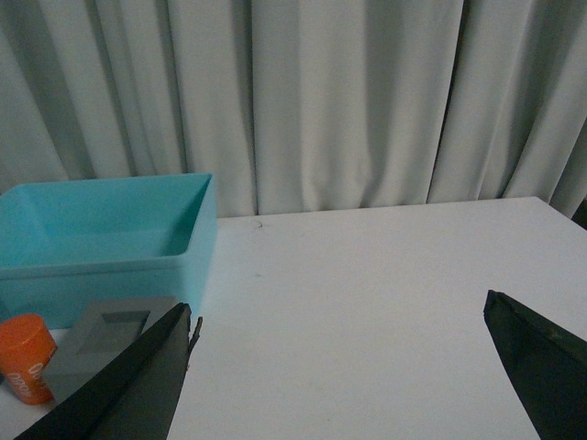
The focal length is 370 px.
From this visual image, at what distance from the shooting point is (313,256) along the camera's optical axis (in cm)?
56.8

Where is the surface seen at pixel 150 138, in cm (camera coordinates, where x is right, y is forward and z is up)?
(-22.7, 57.8, 13.6)

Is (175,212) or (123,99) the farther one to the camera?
(175,212)

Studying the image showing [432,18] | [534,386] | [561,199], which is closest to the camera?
[534,386]

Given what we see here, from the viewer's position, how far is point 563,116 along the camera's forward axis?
2.008 feet

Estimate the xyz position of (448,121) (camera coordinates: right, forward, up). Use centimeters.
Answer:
(26.1, 61.5, 17.5)

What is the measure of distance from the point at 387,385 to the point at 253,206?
0.40 m

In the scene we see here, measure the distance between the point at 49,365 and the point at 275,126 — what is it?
0.42m

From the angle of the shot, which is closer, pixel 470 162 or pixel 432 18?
pixel 432 18

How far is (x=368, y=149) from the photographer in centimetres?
63.6

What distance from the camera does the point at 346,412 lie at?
34.9cm

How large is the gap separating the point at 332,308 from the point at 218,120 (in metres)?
0.34

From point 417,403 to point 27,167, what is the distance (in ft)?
2.17

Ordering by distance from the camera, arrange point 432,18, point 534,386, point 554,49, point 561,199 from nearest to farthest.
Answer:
point 534,386, point 432,18, point 554,49, point 561,199

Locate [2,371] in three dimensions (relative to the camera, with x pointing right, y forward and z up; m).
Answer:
(-0.275, 0.341, -0.139)

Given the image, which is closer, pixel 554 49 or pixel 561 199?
pixel 554 49

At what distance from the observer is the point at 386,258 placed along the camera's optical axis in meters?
0.56

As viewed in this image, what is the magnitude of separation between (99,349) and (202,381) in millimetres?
108

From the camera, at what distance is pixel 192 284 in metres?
0.43

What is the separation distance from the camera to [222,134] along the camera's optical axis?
1.927 feet

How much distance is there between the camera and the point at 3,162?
580 millimetres

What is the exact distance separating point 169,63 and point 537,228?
0.65m

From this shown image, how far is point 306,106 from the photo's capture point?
1.842 ft
